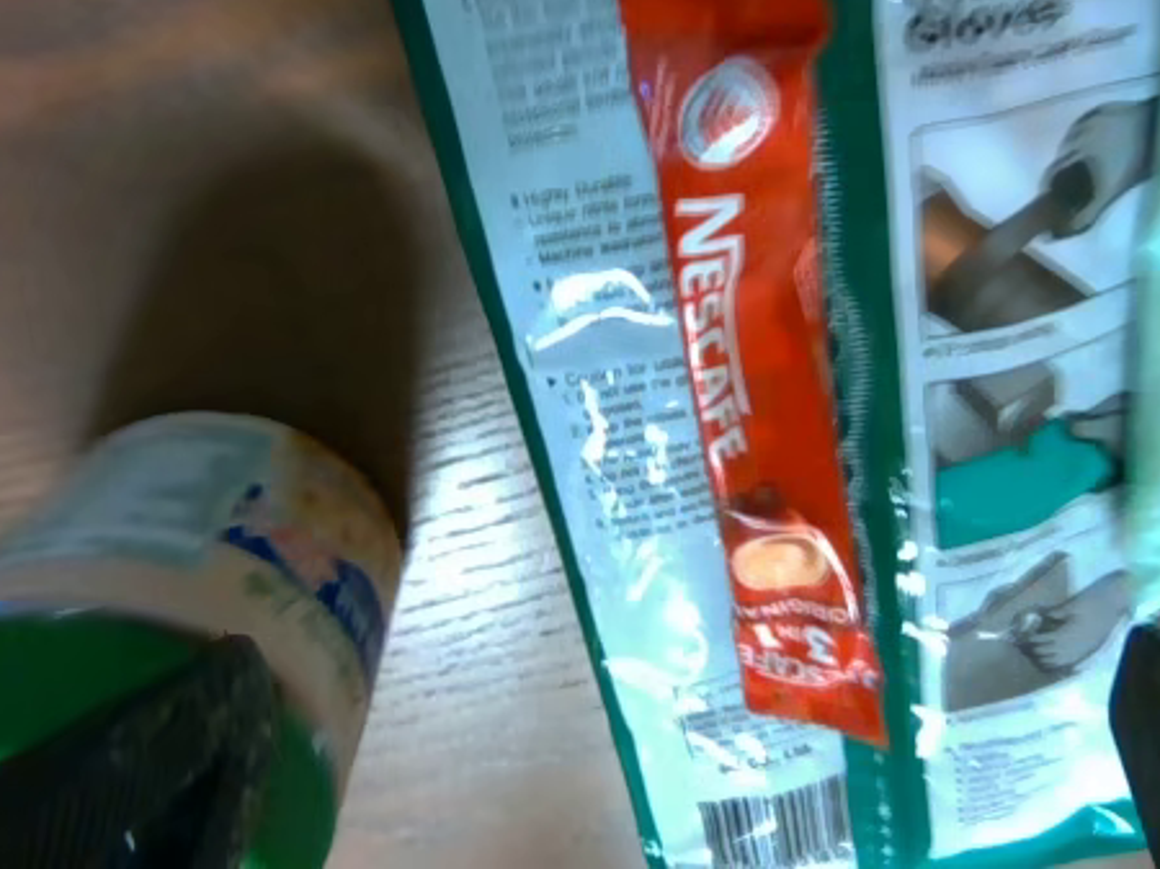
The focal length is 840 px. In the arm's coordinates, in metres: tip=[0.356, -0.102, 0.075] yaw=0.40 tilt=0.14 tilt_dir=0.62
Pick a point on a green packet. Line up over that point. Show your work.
Green packet: at (983, 156)
Where the gripper would land: (625, 436)
Offset right in the image ≈ 0.063 m
Offset up in the image ≈ 0.053 m
Image right, in the arm's axes = (cos(yaw), sin(yaw)) = (cos(0.40), sin(0.40)) = (0.921, 0.389)
Image up, in the arm's axes = (-sin(yaw), cos(yaw)) = (-0.389, 0.921)
Move = offset right * image right + offset up * image up = 0.063 * (0.921, 0.389) + 0.053 * (-0.389, 0.921) = (0.037, 0.073) m
Goal = tip + move = (0.356, -0.102) + (0.037, 0.073) = (0.393, -0.029) m
Length of the move = sqrt(0.037^2 + 0.073^2) = 0.082 m
Already lined up (within 0.02 m)? 0.082 >= 0.02, so no
